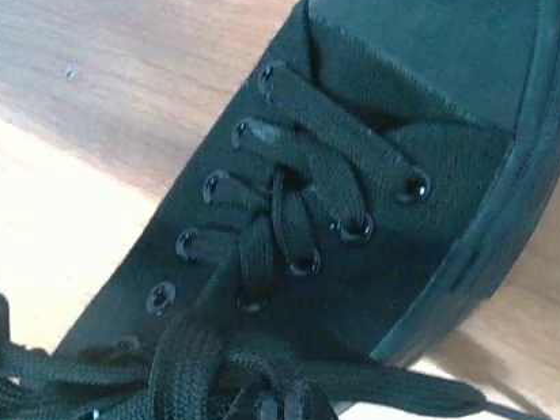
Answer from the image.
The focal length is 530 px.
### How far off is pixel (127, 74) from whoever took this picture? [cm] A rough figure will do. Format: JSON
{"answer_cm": 22}

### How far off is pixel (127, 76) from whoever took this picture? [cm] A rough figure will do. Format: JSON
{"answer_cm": 22}

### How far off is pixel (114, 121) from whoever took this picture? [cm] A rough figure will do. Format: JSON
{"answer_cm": 22}

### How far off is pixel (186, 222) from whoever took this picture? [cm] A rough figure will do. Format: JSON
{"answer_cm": 15}

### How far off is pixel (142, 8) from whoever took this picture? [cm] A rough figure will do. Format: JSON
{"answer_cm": 23}

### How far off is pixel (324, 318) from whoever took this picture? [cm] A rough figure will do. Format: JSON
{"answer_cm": 13}

